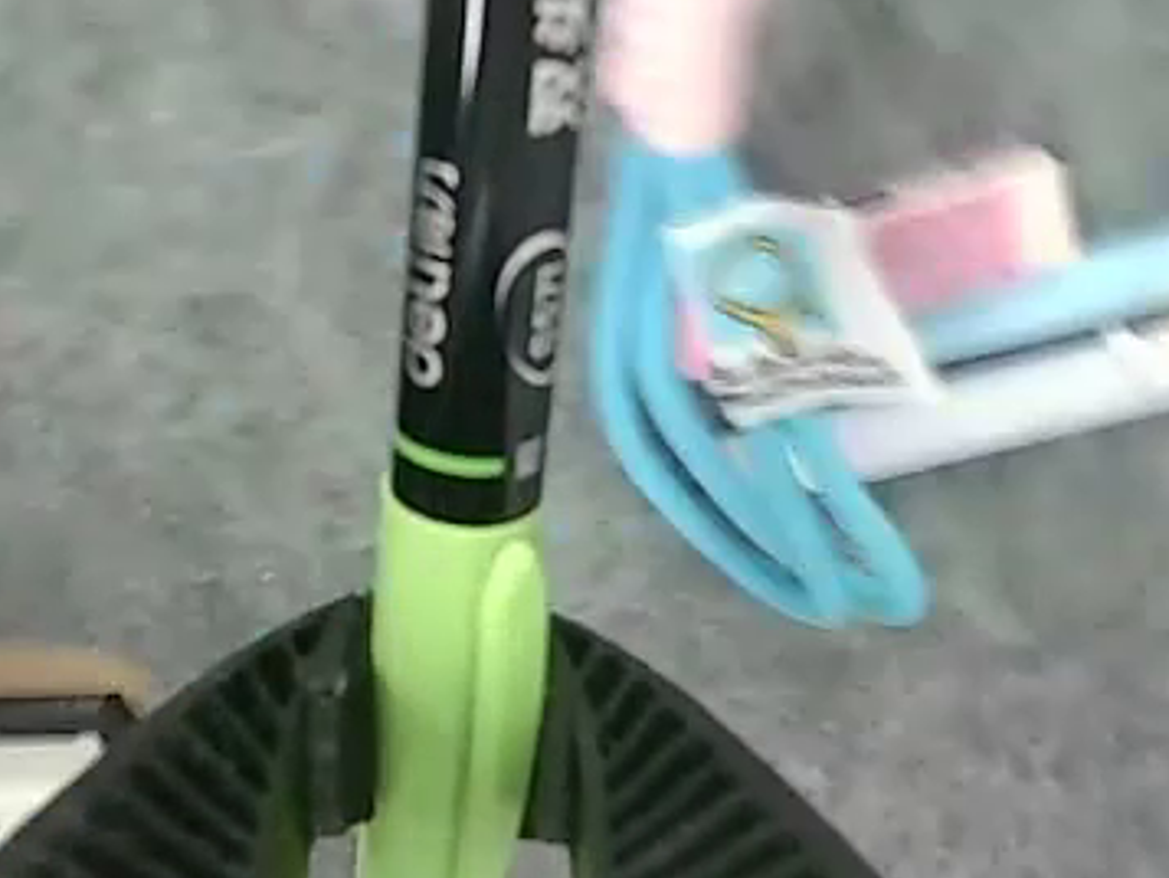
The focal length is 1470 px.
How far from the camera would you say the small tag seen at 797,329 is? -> about 20.7 cm
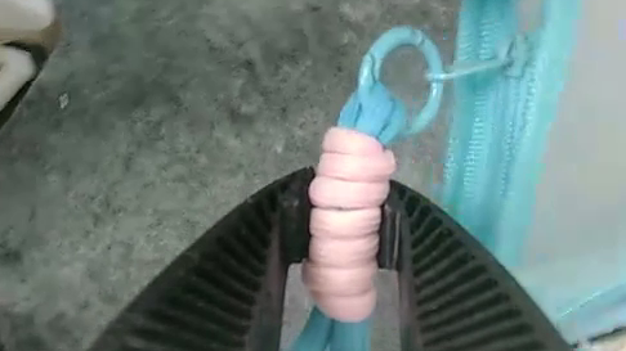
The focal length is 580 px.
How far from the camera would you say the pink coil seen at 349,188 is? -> about 11.9 cm
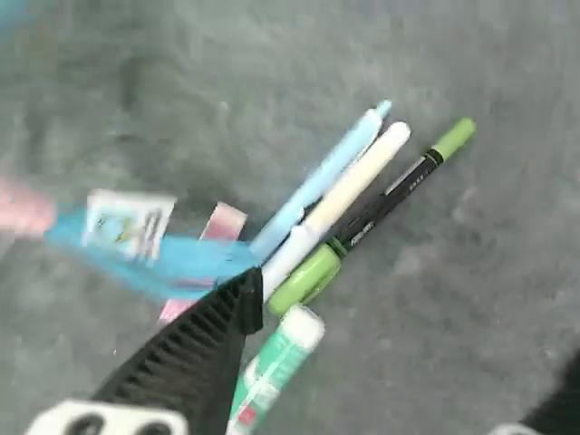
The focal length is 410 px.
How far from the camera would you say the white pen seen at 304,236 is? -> about 20.4 cm
